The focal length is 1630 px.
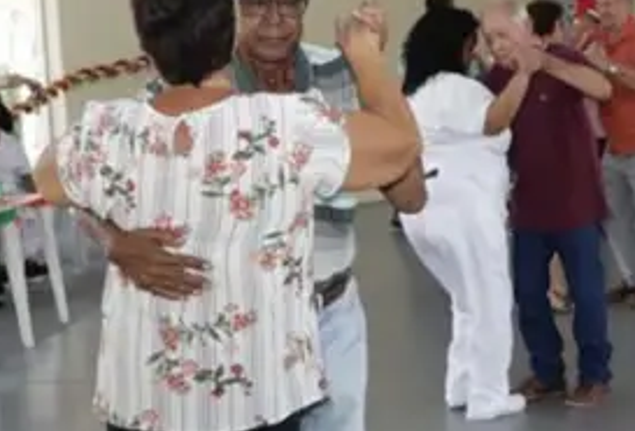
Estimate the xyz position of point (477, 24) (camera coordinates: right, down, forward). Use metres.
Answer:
(0.53, -0.62, 5.38)

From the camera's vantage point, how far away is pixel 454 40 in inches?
206

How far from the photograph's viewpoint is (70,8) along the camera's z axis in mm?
10960

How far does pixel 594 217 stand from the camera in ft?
18.5

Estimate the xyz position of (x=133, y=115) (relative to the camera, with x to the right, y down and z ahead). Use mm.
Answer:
(-275, -149, 2492)

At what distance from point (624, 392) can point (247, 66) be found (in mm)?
3480

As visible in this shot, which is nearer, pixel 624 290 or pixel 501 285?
pixel 501 285

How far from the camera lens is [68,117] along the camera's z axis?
10988mm

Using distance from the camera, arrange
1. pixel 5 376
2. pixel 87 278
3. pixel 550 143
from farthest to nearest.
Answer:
pixel 87 278 → pixel 5 376 → pixel 550 143

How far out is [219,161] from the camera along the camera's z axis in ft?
7.98

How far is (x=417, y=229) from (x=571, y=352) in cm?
143

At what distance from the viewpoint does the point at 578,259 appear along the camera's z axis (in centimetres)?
567

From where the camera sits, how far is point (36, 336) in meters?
7.91

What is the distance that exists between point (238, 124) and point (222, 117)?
0.03 meters

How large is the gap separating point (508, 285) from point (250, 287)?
3311 millimetres

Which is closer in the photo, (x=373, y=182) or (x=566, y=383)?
(x=373, y=182)

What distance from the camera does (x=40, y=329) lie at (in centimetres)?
812

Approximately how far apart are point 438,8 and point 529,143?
0.56m

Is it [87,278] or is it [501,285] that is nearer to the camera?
[501,285]

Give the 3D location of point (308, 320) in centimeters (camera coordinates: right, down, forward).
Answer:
(-1, 16, 256)

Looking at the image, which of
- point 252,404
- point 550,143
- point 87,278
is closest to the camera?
point 252,404

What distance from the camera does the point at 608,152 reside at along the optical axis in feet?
25.8

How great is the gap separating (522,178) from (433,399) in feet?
3.03
